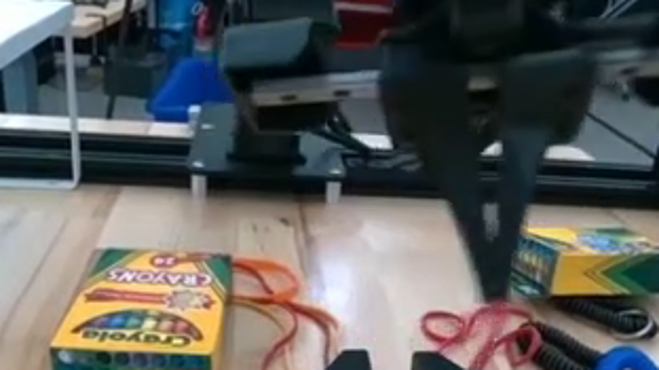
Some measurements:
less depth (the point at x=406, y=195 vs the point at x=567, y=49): The point at x=567, y=49
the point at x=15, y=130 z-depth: 0.600 m
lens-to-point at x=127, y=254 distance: 0.376 m
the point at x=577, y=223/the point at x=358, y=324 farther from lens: The point at x=577, y=223
